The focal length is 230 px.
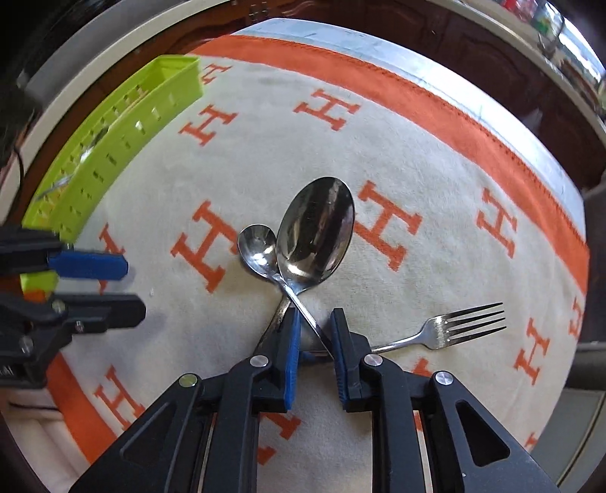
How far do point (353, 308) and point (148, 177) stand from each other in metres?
0.186

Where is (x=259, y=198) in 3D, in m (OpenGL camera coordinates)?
(-0.034, 0.039, -0.142)

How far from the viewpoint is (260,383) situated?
69 millimetres

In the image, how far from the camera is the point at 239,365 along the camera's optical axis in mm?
73

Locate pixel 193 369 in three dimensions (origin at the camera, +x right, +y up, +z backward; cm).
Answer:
(-7.2, -6.5, -11.4)

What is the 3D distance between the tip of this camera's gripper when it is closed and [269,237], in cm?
5.6

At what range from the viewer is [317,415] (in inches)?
4.34

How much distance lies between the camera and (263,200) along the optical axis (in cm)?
14.2

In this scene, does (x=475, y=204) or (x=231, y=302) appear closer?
(x=231, y=302)

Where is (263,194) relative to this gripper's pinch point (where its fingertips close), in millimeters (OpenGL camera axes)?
(-33, 79, -13)

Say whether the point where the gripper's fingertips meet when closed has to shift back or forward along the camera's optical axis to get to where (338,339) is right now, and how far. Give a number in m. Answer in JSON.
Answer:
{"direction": "back", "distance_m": 0.038}

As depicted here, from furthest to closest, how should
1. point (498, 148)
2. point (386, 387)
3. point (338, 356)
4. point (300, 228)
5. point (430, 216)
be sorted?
point (498, 148)
point (430, 216)
point (300, 228)
point (338, 356)
point (386, 387)

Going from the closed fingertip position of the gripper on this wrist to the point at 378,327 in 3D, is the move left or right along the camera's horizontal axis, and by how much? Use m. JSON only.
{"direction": "right", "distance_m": 0.036}

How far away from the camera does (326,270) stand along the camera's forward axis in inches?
4.81

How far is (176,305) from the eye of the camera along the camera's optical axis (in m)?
0.123

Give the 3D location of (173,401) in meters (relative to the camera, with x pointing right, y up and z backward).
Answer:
(-0.044, -0.044, -0.053)

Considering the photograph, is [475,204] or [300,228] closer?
[300,228]

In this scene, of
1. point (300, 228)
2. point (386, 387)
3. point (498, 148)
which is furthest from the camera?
point (498, 148)

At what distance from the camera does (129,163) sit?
151 mm

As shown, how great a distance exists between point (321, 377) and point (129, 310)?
4.30 inches

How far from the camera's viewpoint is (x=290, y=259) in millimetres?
124

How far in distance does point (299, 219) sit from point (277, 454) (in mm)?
140

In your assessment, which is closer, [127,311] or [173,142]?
[127,311]

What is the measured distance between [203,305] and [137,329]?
0.057m

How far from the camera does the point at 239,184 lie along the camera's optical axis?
144 mm

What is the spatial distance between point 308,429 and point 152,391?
10.4cm

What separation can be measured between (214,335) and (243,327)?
0.019 m
